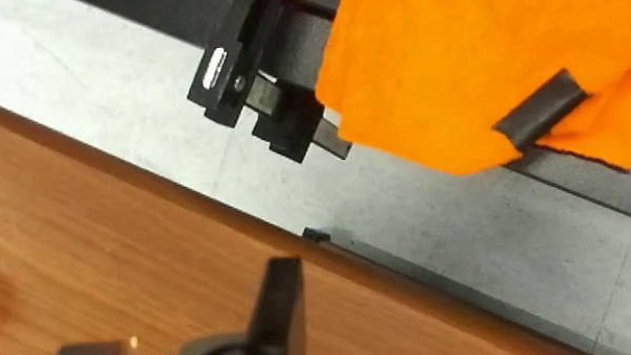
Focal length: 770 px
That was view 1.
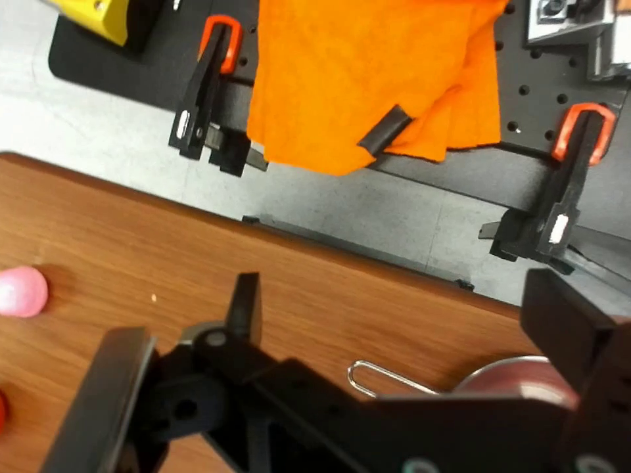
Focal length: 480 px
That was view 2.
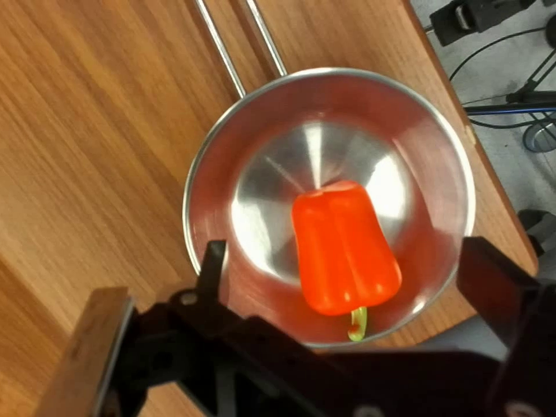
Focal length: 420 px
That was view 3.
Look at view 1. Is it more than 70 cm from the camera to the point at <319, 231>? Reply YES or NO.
YES
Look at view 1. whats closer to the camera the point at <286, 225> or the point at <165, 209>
the point at <165, 209>
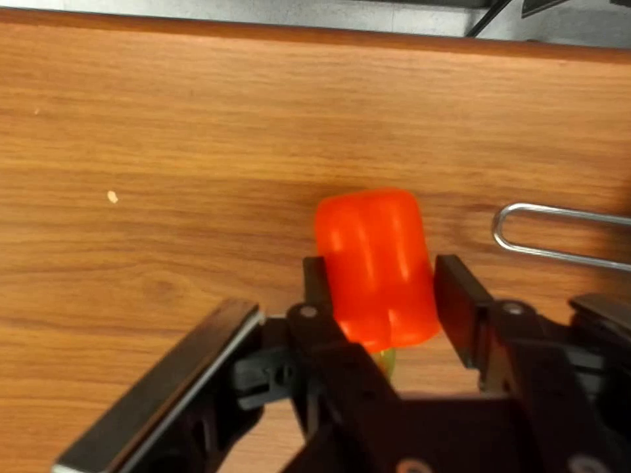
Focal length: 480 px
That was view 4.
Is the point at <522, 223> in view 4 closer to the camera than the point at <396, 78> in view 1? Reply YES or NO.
YES
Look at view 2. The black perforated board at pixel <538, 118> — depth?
33.4 cm
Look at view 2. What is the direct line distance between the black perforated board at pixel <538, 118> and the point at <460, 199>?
80.2 cm
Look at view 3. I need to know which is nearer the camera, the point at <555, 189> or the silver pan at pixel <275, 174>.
the silver pan at pixel <275, 174>
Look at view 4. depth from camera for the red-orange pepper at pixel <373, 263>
16.9 cm
